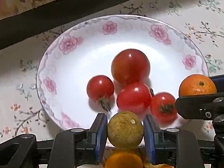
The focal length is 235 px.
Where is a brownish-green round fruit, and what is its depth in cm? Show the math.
Location: (124, 128)
Endpoints: (125, 111), (125, 150)
Apparent size = 150 - 111 = 39 px
Physical size ≈ 2.6 cm
Depth = focal length · physical size / apparent size = 235 · 2.6 / 39 = 15.7 cm
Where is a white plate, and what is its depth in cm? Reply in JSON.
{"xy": [72, 54], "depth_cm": 28.3}
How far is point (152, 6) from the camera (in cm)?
36.7
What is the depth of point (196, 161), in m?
0.08
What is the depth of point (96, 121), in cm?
13.6
